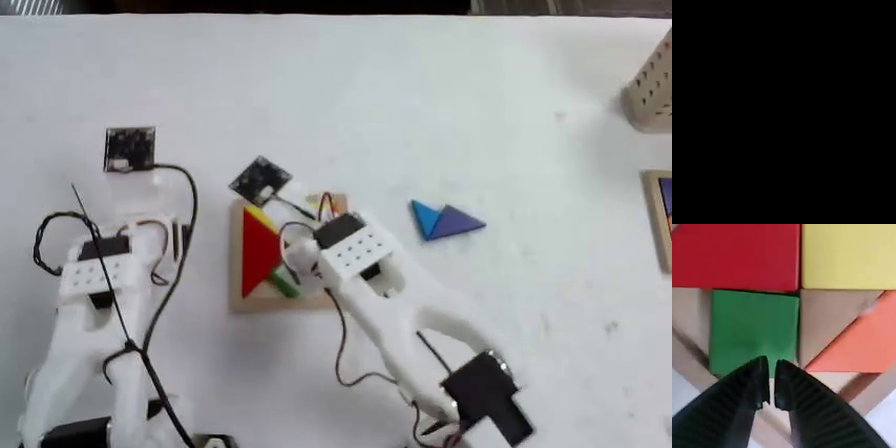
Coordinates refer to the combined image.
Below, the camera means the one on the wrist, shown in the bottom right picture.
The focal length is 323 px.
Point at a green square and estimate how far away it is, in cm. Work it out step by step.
Location: (753, 329)
Edges: (710, 333), (797, 336)
Size in the image = sqrt((797 - 710)**2 + (336 - 333)**2) = 87 px
Real size ~ 3.7 cm
Depth = focal length * real size / size in the image = 323 * 3.7 / 87 = 13.7 cm
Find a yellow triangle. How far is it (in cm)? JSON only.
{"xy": [864, 234], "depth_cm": 12.8}
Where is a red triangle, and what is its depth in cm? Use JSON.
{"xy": [732, 234], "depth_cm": 12.7}
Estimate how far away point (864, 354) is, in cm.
13.9
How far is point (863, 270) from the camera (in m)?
0.130
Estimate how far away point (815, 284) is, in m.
0.130
